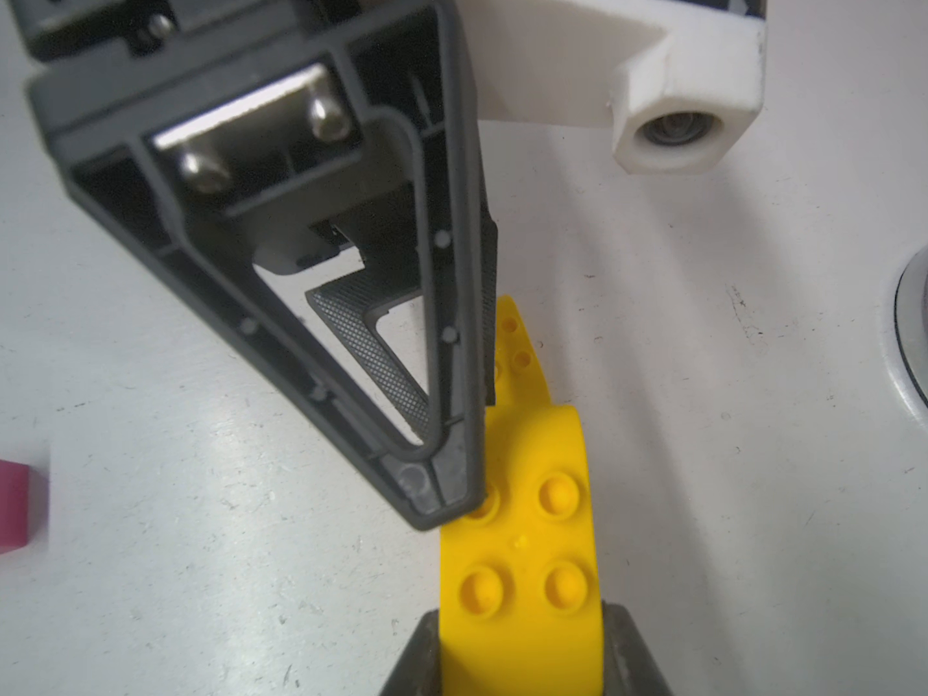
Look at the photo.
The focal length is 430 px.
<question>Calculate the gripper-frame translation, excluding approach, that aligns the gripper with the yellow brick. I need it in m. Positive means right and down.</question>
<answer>[0.002, -0.020]</answer>
